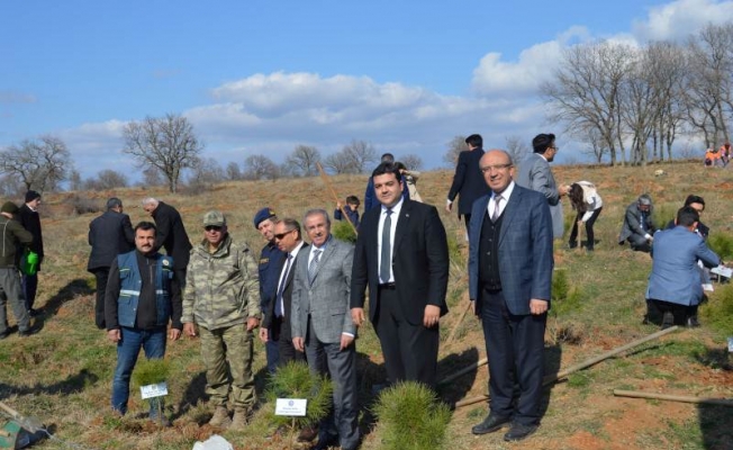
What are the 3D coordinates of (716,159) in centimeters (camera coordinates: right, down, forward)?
(1597, -300, 2998)

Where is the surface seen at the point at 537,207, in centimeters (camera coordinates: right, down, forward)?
(112, -11, 428)

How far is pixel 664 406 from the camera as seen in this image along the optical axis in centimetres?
489

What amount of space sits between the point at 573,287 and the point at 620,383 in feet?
6.01

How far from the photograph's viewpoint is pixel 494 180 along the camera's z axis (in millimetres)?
4324

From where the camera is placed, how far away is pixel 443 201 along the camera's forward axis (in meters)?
23.6

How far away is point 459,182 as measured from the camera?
26.6 feet

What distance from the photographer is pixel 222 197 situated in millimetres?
32094

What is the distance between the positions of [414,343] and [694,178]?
22.1 meters

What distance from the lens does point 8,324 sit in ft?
31.9

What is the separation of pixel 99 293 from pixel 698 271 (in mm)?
7388

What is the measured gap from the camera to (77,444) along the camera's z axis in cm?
551

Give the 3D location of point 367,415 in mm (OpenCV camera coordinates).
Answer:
(5, 1681, 5797)

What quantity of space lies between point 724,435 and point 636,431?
0.57 m

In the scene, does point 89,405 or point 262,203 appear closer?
point 89,405

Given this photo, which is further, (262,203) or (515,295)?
(262,203)

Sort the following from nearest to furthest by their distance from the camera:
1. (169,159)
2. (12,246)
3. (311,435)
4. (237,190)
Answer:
(311,435)
(12,246)
(237,190)
(169,159)

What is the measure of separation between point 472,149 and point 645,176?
67.5ft

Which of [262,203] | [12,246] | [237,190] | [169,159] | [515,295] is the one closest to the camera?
[515,295]

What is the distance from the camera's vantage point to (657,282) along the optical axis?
6.84 metres

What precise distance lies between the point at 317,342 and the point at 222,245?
127cm

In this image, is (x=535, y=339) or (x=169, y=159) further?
(x=169, y=159)

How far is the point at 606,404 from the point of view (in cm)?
494
